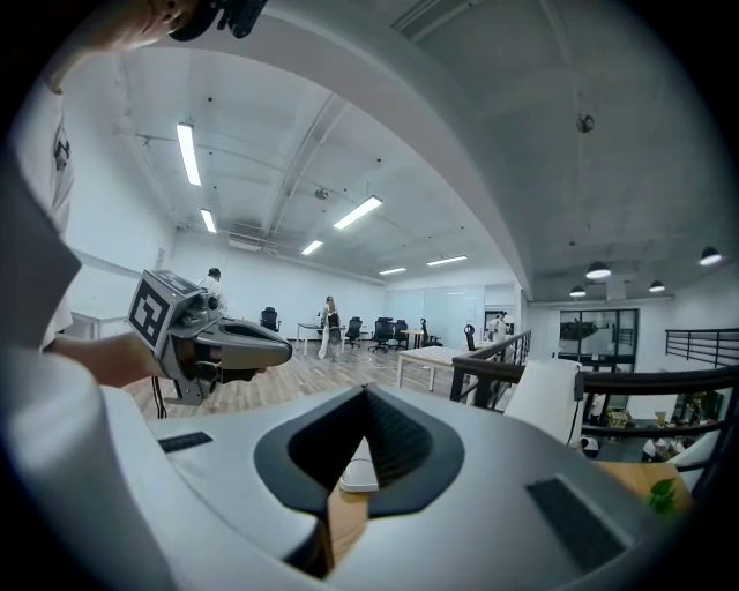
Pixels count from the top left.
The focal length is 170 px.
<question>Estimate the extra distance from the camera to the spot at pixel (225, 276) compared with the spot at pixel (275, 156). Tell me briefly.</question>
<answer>2.27 metres more distance.</answer>
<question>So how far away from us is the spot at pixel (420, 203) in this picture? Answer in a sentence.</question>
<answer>That's 3.34 metres.</answer>
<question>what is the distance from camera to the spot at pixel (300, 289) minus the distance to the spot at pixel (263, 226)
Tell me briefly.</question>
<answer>By about 1.22 metres.</answer>
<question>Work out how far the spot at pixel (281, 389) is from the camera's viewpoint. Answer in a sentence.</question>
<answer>The camera is 2.13 metres from the spot at pixel (281, 389).</answer>
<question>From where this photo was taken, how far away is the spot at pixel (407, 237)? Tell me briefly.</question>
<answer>Roughly 4.89 metres from the viewpoint.</answer>
